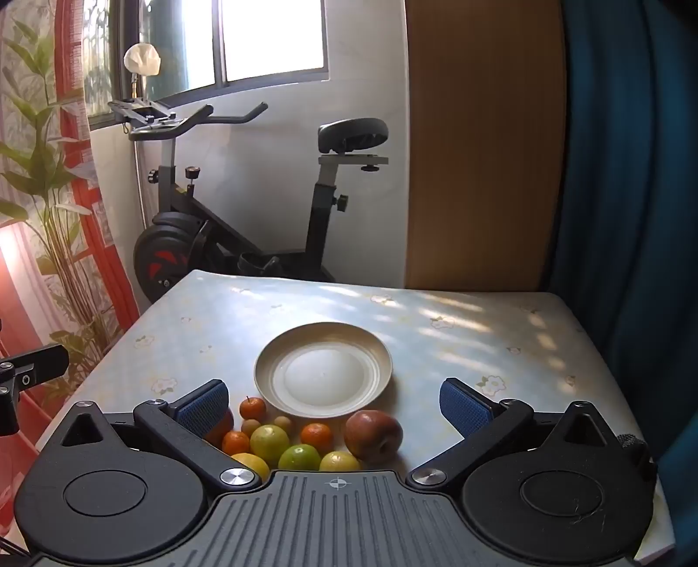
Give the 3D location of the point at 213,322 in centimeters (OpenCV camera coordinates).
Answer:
(-24.8, 3.7, 58.4)

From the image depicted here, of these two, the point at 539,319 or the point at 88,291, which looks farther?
the point at 88,291

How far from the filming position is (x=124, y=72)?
0.96 meters

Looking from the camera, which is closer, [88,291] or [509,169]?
[509,169]

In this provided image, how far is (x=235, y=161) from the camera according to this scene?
118.1cm

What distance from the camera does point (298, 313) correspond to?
0.60m

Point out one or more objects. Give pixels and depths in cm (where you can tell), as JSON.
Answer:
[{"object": "pale flowered table", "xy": [458, 322], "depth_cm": 57.0}, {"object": "big glass window", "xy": [271, 39]}]

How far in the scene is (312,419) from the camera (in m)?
0.38

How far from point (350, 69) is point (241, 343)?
98.9 centimetres

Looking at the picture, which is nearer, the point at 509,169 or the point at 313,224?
the point at 509,169

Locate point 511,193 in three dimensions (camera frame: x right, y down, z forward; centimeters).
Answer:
(33.1, -21.7, 55.7)

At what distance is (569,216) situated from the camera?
0.55 meters

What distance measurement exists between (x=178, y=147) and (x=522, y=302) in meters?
1.40

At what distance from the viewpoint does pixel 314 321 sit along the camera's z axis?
58.1 cm

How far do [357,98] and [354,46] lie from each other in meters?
0.20

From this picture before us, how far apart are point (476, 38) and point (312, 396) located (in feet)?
2.14

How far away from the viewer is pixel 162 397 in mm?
424

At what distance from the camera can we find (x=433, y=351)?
0.51m
